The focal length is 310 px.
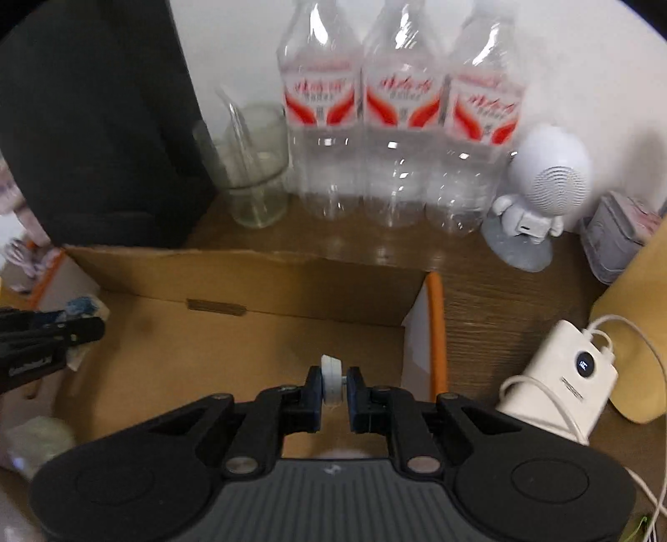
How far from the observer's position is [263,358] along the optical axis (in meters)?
0.224

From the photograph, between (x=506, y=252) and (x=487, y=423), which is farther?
(x=506, y=252)

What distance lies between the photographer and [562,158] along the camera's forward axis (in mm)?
174

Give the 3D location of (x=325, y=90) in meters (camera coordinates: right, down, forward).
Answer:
(-0.007, -0.150, 0.186)

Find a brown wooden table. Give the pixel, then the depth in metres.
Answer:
(471,300), 0.248 metres

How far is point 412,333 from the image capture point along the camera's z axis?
0.198m

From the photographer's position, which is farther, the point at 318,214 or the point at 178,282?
the point at 318,214

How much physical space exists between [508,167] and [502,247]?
0.082 meters

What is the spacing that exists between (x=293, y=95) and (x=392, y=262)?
0.540 feet

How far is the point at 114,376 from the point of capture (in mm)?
215

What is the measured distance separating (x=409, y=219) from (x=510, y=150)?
0.406 ft

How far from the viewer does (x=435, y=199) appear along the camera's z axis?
0.271m

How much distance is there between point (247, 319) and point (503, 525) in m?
0.229

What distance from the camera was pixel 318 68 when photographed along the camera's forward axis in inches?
6.97

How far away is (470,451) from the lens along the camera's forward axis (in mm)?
60

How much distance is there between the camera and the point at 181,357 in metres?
0.226

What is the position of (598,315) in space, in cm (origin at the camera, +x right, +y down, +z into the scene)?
(24.2, 1.4, 20.9)

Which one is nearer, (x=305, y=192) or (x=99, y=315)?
(x=99, y=315)
